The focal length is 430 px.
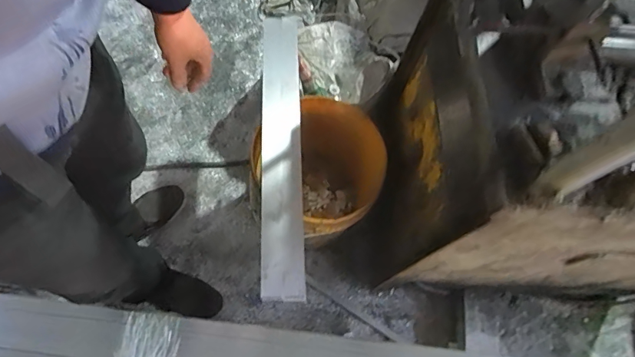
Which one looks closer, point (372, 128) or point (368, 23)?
point (372, 128)

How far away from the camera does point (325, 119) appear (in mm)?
1030

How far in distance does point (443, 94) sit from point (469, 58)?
12.8 centimetres

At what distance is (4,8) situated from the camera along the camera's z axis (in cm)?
23.7

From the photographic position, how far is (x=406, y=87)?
0.98 m

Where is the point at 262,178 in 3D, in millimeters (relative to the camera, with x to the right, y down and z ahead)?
(-112, -1, 854)

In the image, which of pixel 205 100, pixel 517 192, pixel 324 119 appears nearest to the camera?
pixel 517 192

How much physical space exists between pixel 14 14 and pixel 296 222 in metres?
0.60

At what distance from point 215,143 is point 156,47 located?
403 mm

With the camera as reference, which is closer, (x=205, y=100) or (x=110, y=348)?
(x=110, y=348)

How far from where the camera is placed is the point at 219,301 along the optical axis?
1.08 metres

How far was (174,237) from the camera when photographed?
3.795 feet

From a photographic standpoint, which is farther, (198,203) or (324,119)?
(198,203)

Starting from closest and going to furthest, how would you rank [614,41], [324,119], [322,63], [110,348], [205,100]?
[614,41]
[110,348]
[324,119]
[322,63]
[205,100]

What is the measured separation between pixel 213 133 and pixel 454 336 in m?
0.85

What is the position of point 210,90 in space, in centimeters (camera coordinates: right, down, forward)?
(-34.1, -27.7, 132.4)

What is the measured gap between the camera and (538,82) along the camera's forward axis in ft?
1.84

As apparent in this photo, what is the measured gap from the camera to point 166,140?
1.25 meters

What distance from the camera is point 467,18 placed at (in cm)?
62.1

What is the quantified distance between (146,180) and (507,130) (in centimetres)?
99.5

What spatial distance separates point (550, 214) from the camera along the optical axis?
533 millimetres

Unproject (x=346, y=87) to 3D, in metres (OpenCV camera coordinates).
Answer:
(0.073, -0.241, 1.132)

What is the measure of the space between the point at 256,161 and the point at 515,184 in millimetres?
513
